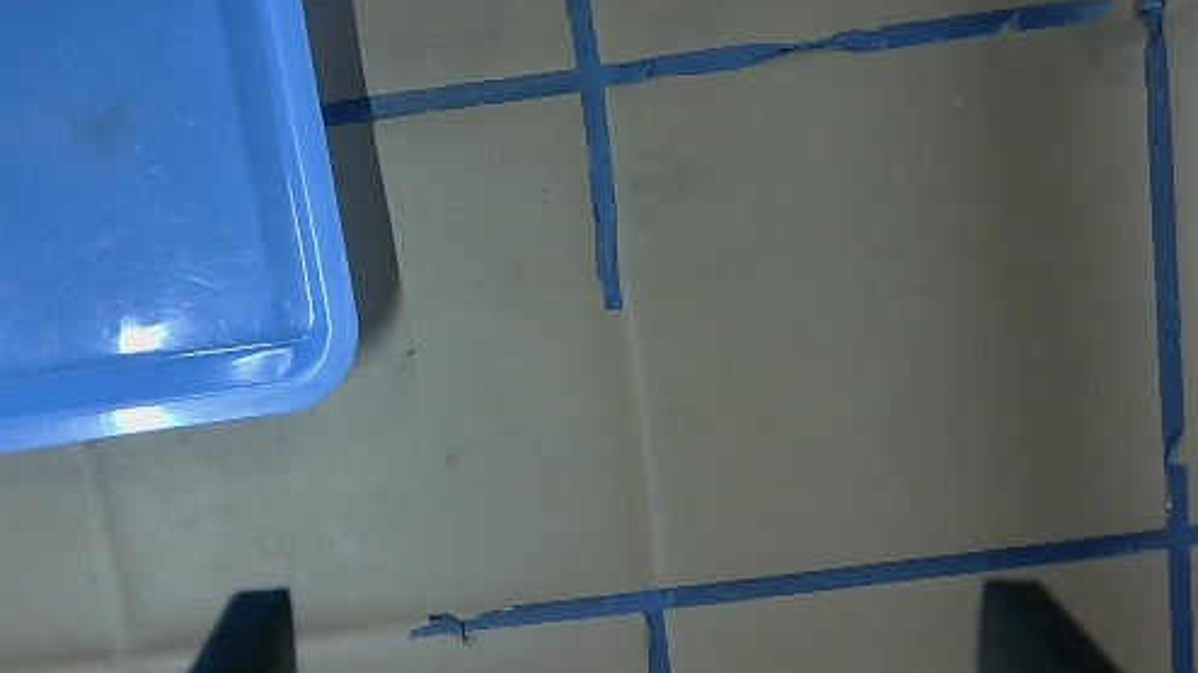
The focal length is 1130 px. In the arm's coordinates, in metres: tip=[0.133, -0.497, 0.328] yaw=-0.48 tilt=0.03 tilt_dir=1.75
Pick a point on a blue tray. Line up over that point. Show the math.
Blue tray: pixel (54, 209)
Where the gripper would land: (593, 271)
Error right in the image ≈ -0.235 m
Error up in the image ≈ 0.032 m
Image right, in the arm's axes = (cos(yaw), sin(yaw)) = (cos(-0.48), sin(-0.48)) = (0.887, -0.462)
Image up, in the arm's axes = (-sin(yaw), cos(yaw)) = (0.462, 0.887)
Move = error right × image right + error up × image up = -0.235 × (0.887, -0.462) + 0.032 × (0.462, 0.887) = (-0.194, 0.137) m
New position = tip + move = (0.133, -0.497) + (-0.194, 0.137) = (-0.061, -0.360) m
Length of the move = √((-0.194)² + 0.137²) = 0.237 m
Lined up before moving (within 0.02 m)? 0.237 ≥ 0.02, so no
